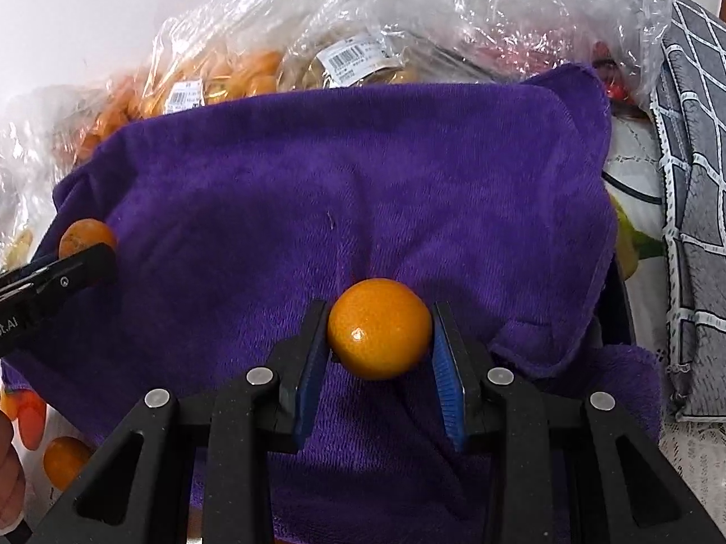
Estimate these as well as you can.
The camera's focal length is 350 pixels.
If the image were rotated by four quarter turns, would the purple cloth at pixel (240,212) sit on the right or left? left
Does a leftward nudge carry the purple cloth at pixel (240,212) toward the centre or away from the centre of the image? away from the centre
